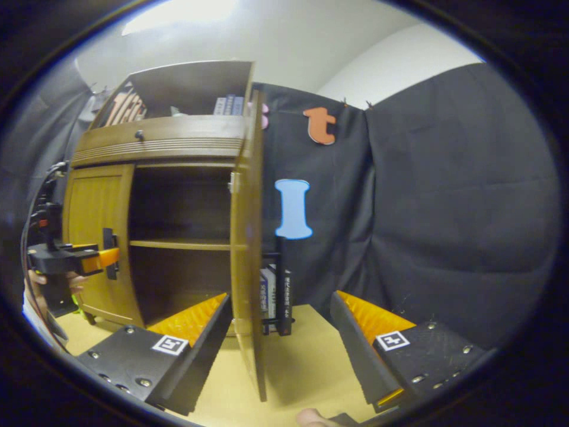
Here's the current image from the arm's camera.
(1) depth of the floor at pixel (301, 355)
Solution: 41.4 centimetres
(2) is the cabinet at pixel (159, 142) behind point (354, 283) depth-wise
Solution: no
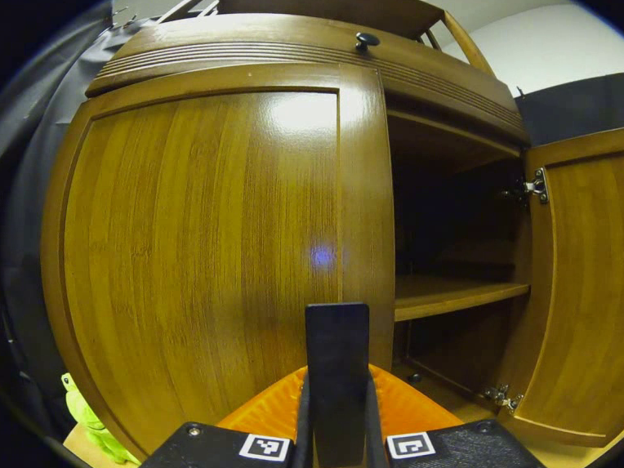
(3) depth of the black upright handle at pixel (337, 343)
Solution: 11.0 centimetres
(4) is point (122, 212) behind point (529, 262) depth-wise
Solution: no
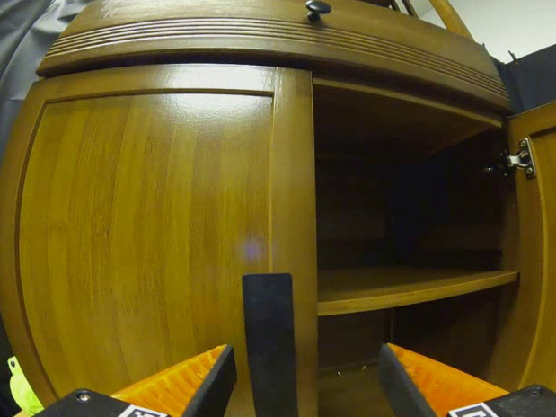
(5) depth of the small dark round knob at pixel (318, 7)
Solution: 21.4 centimetres
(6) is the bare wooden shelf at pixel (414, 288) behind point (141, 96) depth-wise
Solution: yes
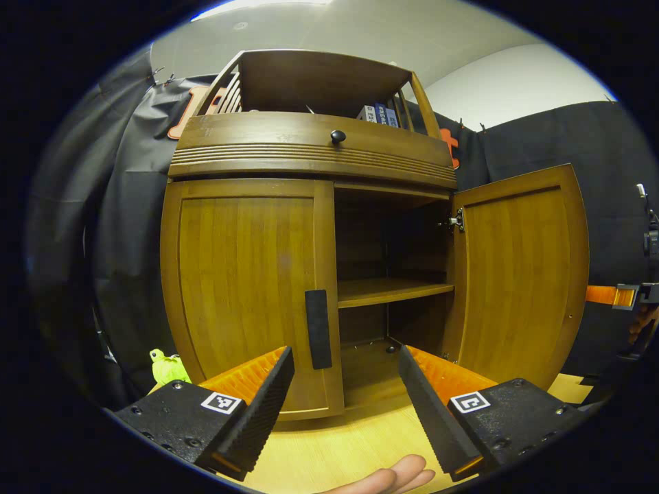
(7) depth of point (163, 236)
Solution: 25.5 centimetres
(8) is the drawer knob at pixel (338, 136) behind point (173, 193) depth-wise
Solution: yes
